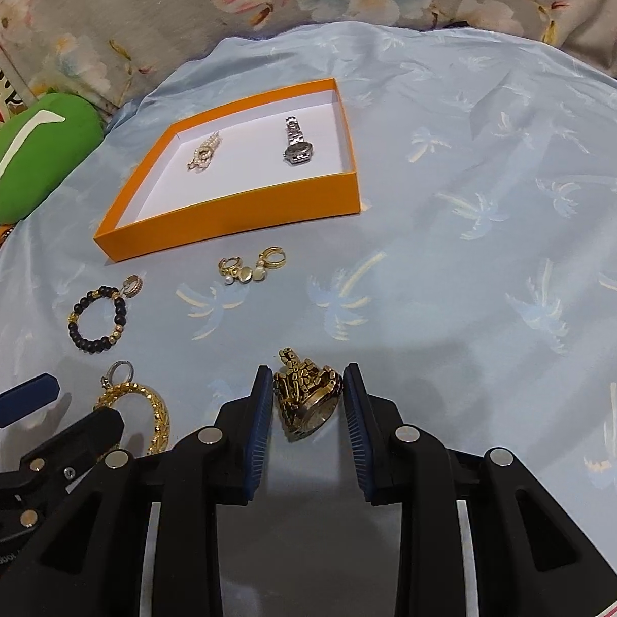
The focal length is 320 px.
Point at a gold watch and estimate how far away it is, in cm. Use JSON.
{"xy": [307, 396], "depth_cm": 12.0}
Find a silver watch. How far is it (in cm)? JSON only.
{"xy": [297, 142], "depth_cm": 25.2}
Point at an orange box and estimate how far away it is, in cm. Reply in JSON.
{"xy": [231, 221], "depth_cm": 19.8}
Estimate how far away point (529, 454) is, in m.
0.095
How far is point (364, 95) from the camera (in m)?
0.298
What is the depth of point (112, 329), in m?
0.188
